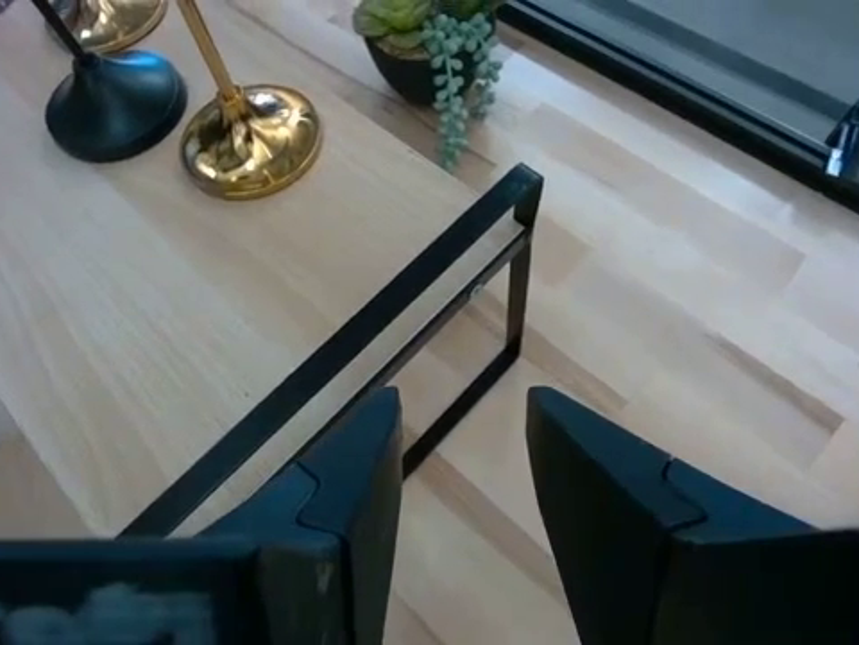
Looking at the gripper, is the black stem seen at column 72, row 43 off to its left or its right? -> From what I can see, left.
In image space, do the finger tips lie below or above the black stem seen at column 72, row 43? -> In the photo, the finger tips are below the black stem seen at column 72, row 43.
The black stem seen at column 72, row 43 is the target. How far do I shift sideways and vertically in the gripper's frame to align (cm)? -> Move 17.1 cm left and 8.0 cm up.
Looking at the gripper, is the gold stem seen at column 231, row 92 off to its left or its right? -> From what I can see, left.
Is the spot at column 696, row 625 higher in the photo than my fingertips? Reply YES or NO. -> NO.
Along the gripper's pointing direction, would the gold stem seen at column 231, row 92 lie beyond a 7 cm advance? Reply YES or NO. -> YES.
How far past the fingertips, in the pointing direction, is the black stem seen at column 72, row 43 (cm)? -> Still 19.6 cm.
